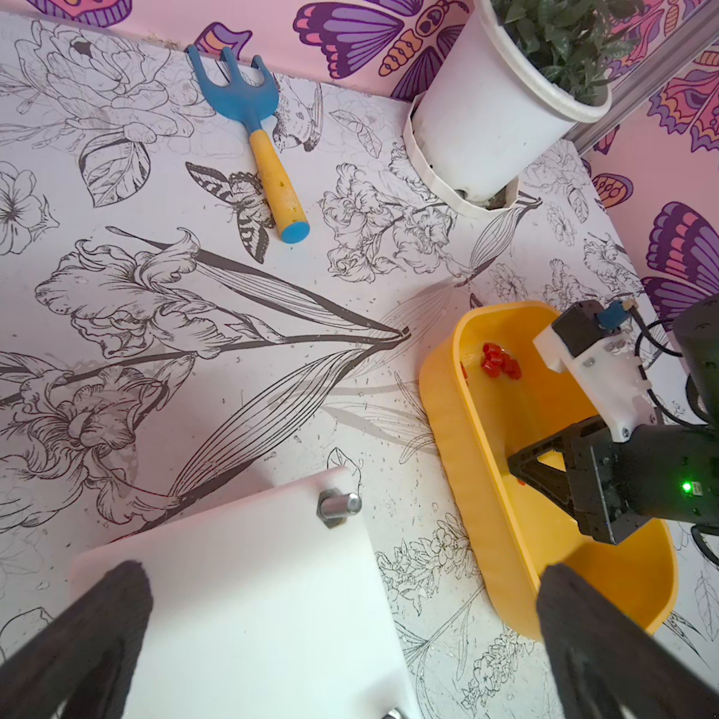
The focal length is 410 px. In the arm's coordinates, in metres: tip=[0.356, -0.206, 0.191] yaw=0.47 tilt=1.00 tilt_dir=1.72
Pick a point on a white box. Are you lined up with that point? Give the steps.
White box: at (256, 598)
Spot straight below the gripper: (264, 580)
Error right in the image ≈ -0.003 m
Error up in the image ≈ -0.005 m
Image right, in the arm's axes = (cos(yaw), sin(yaw)) = (cos(0.47), sin(0.47)) = (0.892, 0.453)
Image up, in the arm's axes = (-sin(yaw), cos(yaw)) = (-0.453, 0.892)
Move = error right × image right + error up × image up = -0.003 × (0.892, 0.453) + (-0.005) × (-0.453, 0.892) = (0.000, -0.006) m
Goal = tip + move = (0.356, -0.206) + (0.000, -0.006) = (0.356, -0.212) m
Distance to move = √(0.000² + (-0.006)²) = 0.006 m
Lined up (within 0.02 m)? 0.006 < 0.02, so yes
